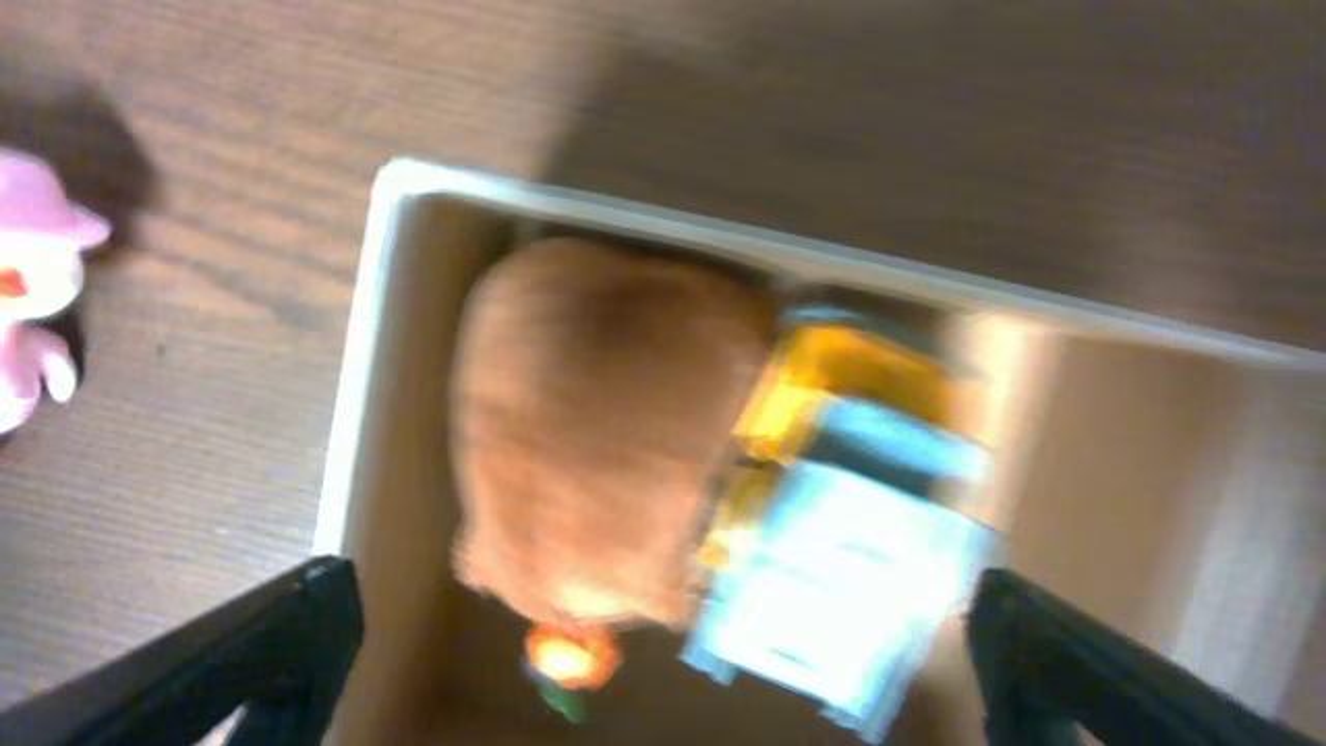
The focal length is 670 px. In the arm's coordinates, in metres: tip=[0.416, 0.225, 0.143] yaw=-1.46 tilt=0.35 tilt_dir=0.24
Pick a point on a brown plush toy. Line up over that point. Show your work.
Brown plush toy: at (601, 446)
Spot straight below the gripper: (671, 489)
Offset right in the image ≈ -0.016 m
Offset up in the image ≈ 0.012 m
Image right, in the arm's axes = (cos(yaw), sin(yaw)) = (cos(-1.46), sin(-1.46)) = (0.111, -0.994)
Image up, in the arm's axes = (-sin(yaw), cos(yaw)) = (0.994, 0.111)
Move = offset right × image right + offset up × image up = -0.016 × (0.111, -0.994) + 0.012 × (0.994, 0.111) = (0.010, 0.017) m
Goal = tip + move = (0.416, 0.225) + (0.010, 0.017) = (0.426, 0.242) m
Length of the move = √(0.010² + 0.017²) = 0.01972 m
Lined up before moving (within 0.02 m)? 0.01972 < 0.02, so yes
